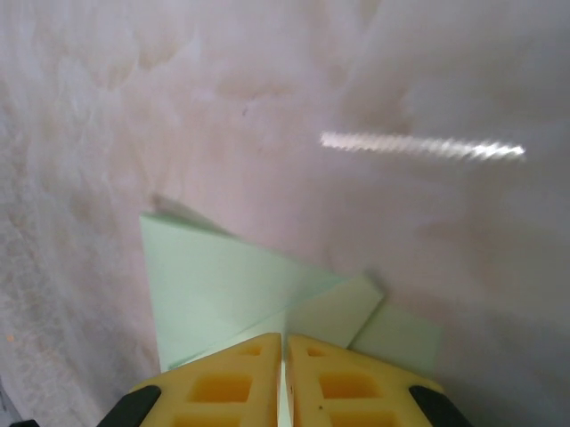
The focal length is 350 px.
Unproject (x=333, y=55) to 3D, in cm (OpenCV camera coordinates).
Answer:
(0.9, -3.2, 6.8)

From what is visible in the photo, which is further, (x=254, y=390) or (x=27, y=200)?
(x=27, y=200)

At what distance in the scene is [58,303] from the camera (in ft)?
0.738

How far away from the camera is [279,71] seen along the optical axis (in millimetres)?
77

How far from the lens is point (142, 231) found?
0.130 m

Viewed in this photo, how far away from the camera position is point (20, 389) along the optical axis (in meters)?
0.402

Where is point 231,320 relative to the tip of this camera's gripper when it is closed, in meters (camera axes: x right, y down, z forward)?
(-0.017, -0.003, 0.015)

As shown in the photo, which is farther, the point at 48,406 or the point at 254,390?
the point at 48,406

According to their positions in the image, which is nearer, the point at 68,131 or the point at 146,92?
the point at 146,92

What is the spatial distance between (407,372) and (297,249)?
0.035 m

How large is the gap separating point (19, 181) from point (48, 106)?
0.085 m

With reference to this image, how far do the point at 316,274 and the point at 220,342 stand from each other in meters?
0.051

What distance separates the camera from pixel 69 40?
0.133 metres

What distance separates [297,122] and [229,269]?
0.161 ft

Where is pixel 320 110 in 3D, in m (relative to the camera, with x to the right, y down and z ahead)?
(0.007, -0.022, 0.073)

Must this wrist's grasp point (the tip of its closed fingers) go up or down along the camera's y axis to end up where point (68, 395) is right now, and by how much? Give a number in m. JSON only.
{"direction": "down", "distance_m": 0.101}

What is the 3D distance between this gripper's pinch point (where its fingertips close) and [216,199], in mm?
45

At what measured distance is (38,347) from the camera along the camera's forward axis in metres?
0.292

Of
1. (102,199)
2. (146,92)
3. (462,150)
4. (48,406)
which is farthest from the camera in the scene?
(48,406)

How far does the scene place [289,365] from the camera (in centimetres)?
9.0

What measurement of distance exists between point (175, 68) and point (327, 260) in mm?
68

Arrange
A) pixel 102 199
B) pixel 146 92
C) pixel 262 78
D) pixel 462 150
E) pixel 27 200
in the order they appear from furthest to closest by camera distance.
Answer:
pixel 27 200
pixel 102 199
pixel 146 92
pixel 262 78
pixel 462 150

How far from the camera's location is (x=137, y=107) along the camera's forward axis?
0.114m

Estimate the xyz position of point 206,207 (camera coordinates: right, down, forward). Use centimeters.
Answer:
(-2.3, -0.3, 10.3)

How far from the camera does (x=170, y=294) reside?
0.128 meters

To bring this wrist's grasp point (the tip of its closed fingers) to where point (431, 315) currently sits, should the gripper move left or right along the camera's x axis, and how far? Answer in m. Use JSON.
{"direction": "right", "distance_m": 0.028}

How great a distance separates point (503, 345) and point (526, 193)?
0.027 metres
